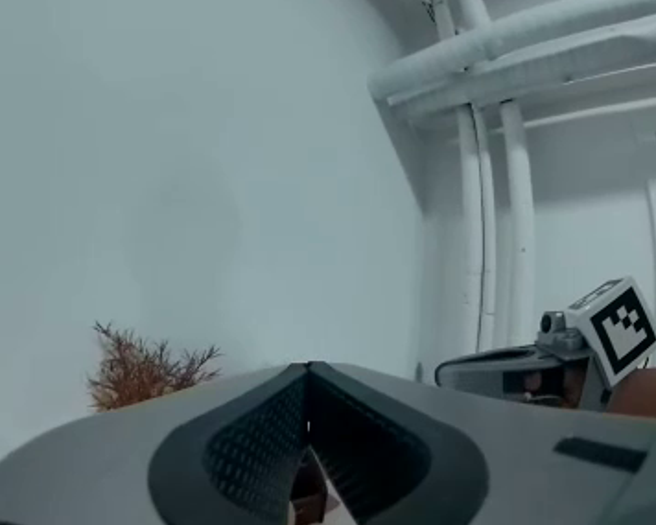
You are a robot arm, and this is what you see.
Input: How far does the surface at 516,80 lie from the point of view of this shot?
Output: Close to 0.854 m.
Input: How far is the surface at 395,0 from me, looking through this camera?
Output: The surface at 395,0 sits about 1.351 m away.
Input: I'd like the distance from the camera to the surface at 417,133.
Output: Looks like 1.398 m.
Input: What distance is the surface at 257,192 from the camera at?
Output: About 0.663 m.
